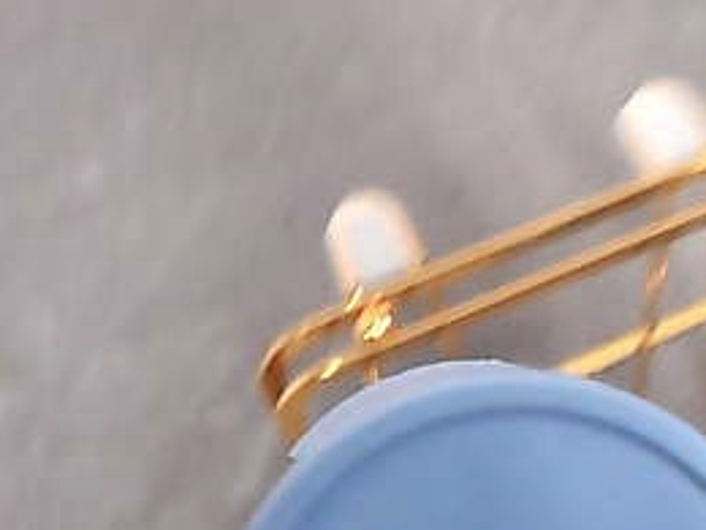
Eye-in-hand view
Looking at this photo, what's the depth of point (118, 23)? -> 581 mm
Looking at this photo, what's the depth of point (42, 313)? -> 497 mm
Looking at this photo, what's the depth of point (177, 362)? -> 473 mm
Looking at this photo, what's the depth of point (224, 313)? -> 482 mm
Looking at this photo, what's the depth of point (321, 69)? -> 544 mm
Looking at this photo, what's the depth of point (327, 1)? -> 567 mm
